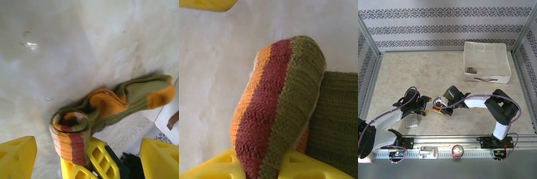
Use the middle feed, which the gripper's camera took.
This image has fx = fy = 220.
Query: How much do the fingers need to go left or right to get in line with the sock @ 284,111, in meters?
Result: 0.011 to the right
